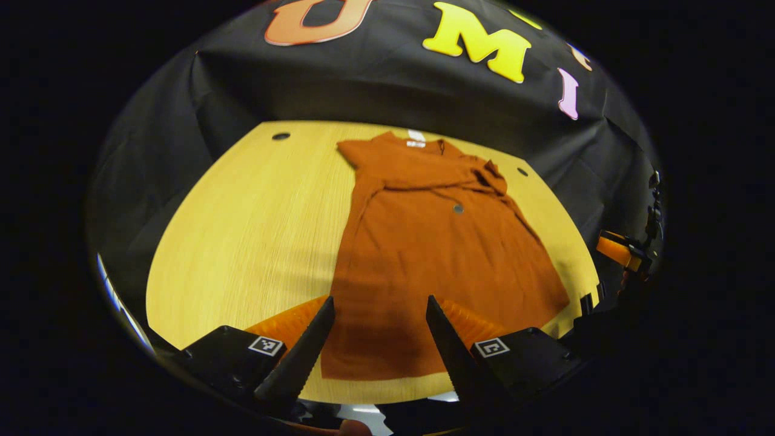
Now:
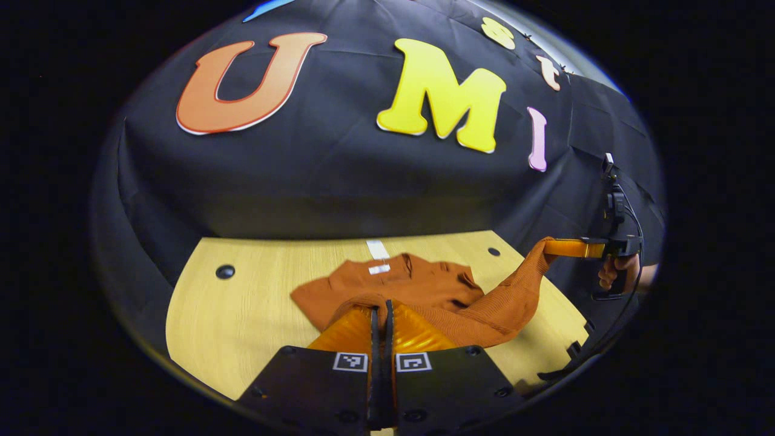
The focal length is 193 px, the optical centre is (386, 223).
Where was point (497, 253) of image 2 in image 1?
[525, 174]
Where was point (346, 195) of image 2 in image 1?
[396, 87]
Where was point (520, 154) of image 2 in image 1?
[549, 95]
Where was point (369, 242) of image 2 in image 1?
[410, 130]
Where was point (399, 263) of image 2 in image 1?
[434, 144]
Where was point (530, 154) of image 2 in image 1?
[560, 99]
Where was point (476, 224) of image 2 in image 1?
[509, 146]
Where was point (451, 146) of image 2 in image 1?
[483, 69]
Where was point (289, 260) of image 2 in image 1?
[340, 132]
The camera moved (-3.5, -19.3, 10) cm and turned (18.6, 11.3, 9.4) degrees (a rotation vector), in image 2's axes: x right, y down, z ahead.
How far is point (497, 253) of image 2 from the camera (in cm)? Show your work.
Same point in image 1: (525, 174)
Lens distortion: too large to triangulate
Estimated depth ≈ 60.4 cm
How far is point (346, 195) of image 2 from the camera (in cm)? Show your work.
Same point in image 1: (396, 87)
Lens distortion: too large to triangulate
Estimated depth ≈ 41.4 cm
